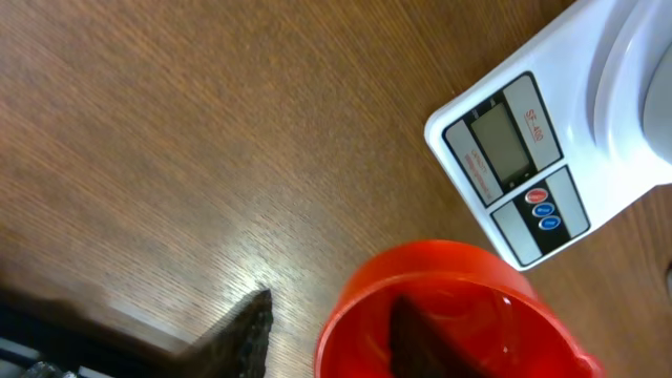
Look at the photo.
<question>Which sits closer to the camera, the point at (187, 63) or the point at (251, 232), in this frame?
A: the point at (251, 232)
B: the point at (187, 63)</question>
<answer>B</answer>
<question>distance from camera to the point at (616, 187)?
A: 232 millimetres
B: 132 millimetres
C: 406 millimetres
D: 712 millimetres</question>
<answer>A</answer>
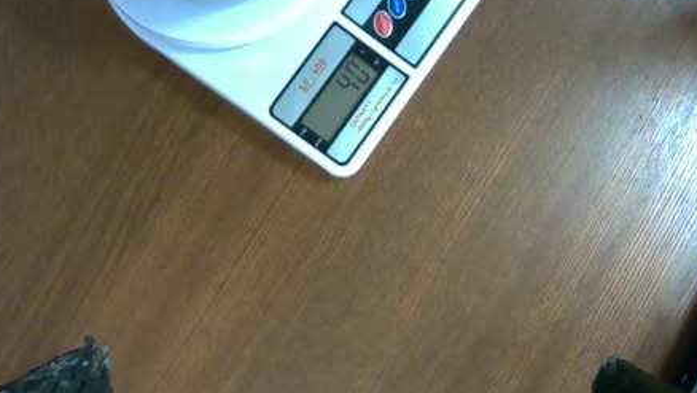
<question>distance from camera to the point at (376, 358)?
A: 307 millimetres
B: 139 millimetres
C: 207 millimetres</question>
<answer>A</answer>
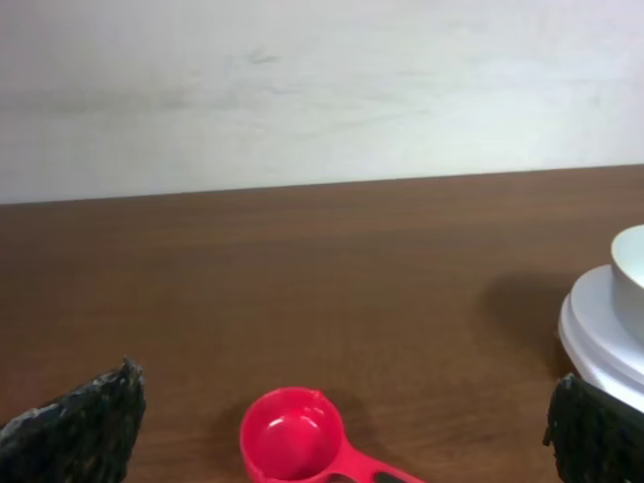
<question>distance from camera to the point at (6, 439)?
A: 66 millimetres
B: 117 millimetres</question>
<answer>A</answer>
